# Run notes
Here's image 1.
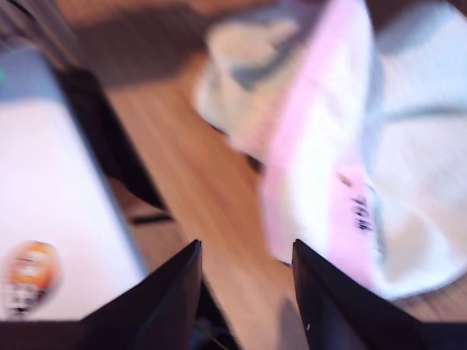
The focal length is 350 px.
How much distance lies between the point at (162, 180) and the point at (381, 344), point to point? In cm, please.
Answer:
The real-world distance between the point at (162, 180) and the point at (381, 344) is approximately 20.4 centimeters.
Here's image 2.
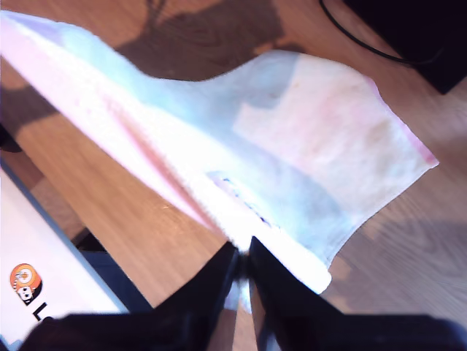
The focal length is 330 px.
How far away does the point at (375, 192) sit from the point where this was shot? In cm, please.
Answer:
The point at (375, 192) has a depth from the camera of 40.0 centimeters.
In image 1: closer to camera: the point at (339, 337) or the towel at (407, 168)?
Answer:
Between the point at (339, 337) and the towel at (407, 168), the lens is nearest to the point at (339, 337).
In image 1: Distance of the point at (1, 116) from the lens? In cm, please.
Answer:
The depth at the point at (1, 116) is 32.3 centimeters.
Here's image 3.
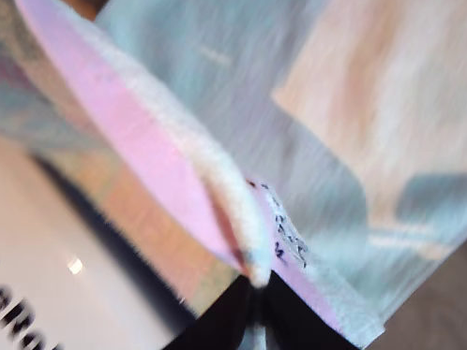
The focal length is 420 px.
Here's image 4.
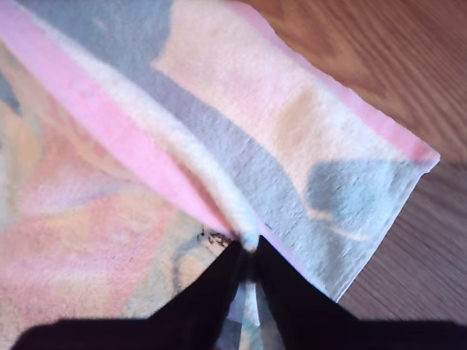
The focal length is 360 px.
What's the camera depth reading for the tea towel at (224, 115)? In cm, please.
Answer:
The camera is separated from the tea towel at (224, 115) by 19.2 centimeters.
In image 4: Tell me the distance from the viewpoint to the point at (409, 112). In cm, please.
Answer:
In camera coordinates, the point at (409, 112) has a depth of 19.2 centimeters.
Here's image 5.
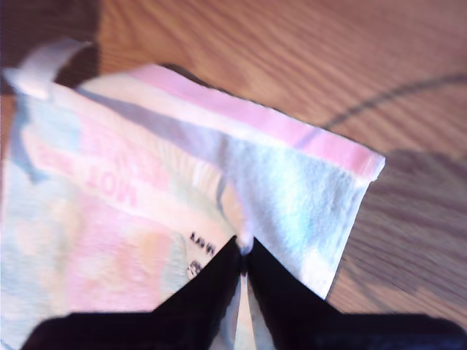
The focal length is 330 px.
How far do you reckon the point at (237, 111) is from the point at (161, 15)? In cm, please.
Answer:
distance from the point at (237, 111) to the point at (161, 15) is roughly 7.3 centimeters
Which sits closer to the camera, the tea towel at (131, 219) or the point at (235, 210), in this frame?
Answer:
Comparing how far the tea towel at (131, 219) and the point at (235, 210) are from the camera, the nearer is the point at (235, 210).
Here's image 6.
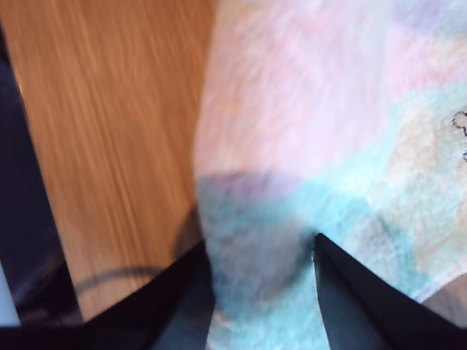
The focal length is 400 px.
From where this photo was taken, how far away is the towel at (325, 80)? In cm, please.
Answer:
The depth at the towel at (325, 80) is 14.4 centimeters.
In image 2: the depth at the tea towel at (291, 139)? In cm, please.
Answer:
As far as I can tell, the tea towel at (291, 139) is 41.3 centimeters from the camera.
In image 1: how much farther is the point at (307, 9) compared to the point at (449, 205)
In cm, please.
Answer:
The offset in depth of the point at (307, 9) relative to the point at (449, 205) is 10.6 centimeters.
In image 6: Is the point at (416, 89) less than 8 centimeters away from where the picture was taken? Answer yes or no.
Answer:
No.
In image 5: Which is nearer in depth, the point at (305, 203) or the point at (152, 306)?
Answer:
The point at (305, 203) and the point at (152, 306) differ in depth, and the closer of them is the point at (305, 203).
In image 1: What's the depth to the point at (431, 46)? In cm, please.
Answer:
The point at (431, 46) is at a depth of 21.9 centimeters.
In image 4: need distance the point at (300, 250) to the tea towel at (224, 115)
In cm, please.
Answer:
The Euclidean distance from the point at (300, 250) to the tea towel at (224, 115) measures 8.1 centimeters.
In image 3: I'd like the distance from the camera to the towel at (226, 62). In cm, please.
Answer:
The distance from the camera to the towel at (226, 62) is 25.1 centimeters.
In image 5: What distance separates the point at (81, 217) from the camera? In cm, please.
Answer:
The distance between the lens and the point at (81, 217) is 23.1 centimeters.
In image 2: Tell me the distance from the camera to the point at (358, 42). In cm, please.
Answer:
Seen from the camera, the point at (358, 42) lies at a depth of 43.3 centimeters.
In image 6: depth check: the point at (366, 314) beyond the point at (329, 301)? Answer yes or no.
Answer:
No.
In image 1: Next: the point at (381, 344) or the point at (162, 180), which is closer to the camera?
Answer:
Of the point at (162, 180) and the point at (381, 344), the one nearer the lens is the point at (381, 344).
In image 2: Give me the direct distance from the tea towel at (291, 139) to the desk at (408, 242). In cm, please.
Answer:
From the tea towel at (291, 139) to the desk at (408, 242) it is 18.3 centimeters.
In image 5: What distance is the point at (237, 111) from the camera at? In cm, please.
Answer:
The image puts the point at (237, 111) at a depth of 17.4 centimeters.
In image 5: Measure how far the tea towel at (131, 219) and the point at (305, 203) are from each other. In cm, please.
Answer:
From the tea towel at (131, 219) to the point at (305, 203) it is 11.4 centimeters.
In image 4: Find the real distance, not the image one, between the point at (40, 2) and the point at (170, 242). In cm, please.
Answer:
The vector from the point at (40, 2) to the point at (170, 242) has a length of 14.0 centimeters.
